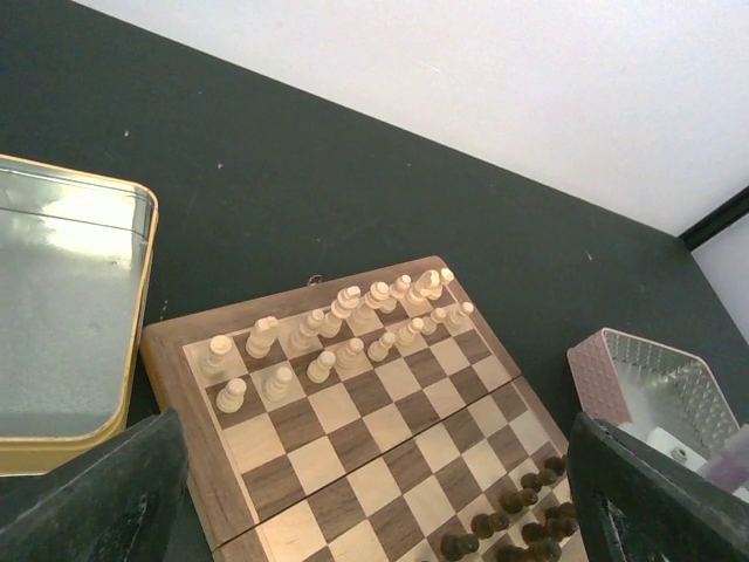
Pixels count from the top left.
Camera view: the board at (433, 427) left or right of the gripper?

right

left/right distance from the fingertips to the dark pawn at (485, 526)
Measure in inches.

2.8 inches right

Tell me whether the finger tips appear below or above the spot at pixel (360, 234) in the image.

below

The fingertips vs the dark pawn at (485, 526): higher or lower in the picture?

higher

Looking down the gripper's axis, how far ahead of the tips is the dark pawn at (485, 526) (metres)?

approx. 0.135 metres

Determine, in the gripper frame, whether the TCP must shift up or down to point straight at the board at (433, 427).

down

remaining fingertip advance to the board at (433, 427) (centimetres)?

approx. 19.5 centimetres

